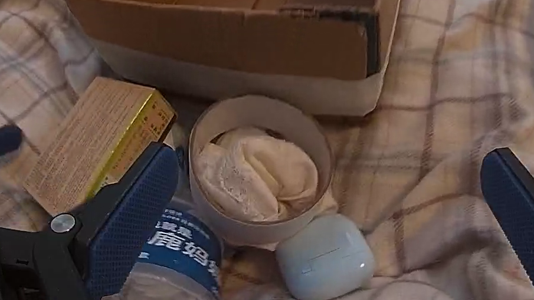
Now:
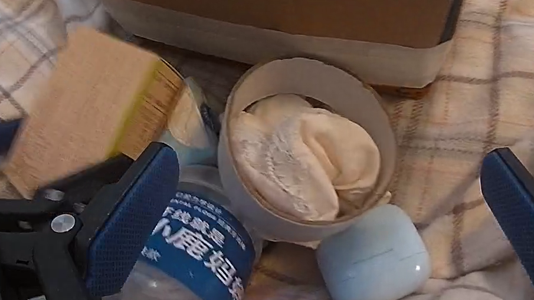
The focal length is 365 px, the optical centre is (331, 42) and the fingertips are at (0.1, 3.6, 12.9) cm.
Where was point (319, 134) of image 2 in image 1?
[258, 154]
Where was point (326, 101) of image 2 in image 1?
[279, 130]
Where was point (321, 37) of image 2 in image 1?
[275, 75]
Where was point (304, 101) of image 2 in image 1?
[261, 131]
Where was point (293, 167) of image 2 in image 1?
[238, 180]
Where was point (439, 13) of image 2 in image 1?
[360, 52]
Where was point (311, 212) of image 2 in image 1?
[257, 215]
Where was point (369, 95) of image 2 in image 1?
[309, 123]
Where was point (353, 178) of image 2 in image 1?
[296, 191]
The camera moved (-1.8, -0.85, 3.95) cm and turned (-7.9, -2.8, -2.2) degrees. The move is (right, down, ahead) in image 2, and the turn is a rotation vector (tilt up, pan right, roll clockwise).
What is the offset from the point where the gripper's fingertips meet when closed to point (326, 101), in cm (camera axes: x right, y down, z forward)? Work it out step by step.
Same point in image 1: (279, 130)
Lens distortion: too large to triangulate
Depth ≈ 18.2 cm
Right of the camera = (x - centre x) · depth / focal length = (326 - 331) · 18.2 / 365 = -0.2 cm
Down from the camera = (y - centre y) · depth / focal length = (101 - 42) · 18.2 / 365 = 2.9 cm
From the fingertips = (right, down, depth) - fingertips = (-0.2, 2.9, 18.2) - (0.1, 3.6, 12.9) = (-0.3, -0.7, 5.3) cm
Is that point where the fingertips would close? no
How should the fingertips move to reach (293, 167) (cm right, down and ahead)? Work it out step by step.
Same point in image 1: (238, 180)
Lens distortion: too large to triangulate
Depth ≈ 13.1 cm
Right of the camera ≈ -1.4 cm
Down from the camera ≈ 4.7 cm
From the fingertips = (right, down, depth) - fingertips = (-1.4, 4.7, 13.1) - (0.1, 3.6, 12.9) = (-1.5, 1.1, 0.2) cm
Is that point where the fingertips would close? maybe
